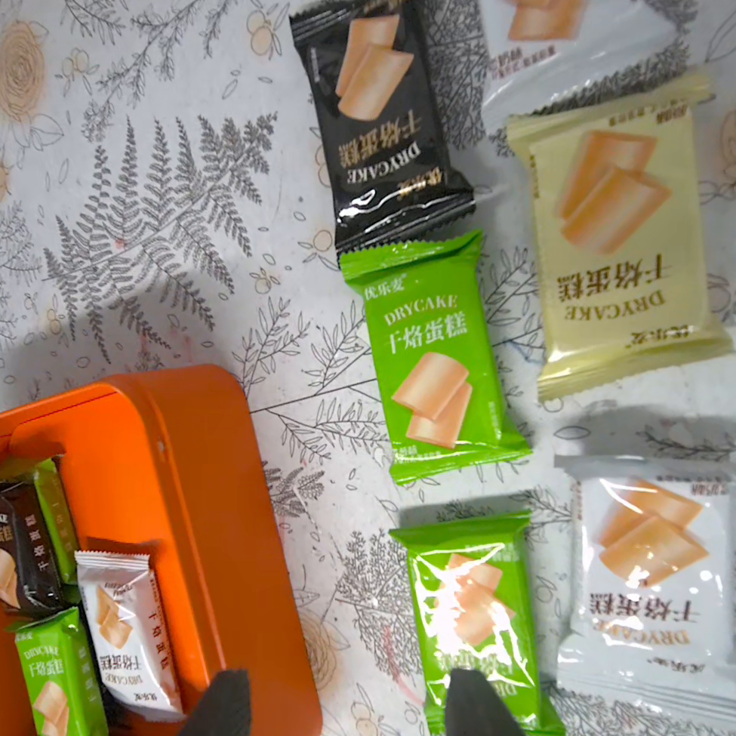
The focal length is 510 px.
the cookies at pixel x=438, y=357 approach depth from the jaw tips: 4.1 in
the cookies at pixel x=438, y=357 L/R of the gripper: right
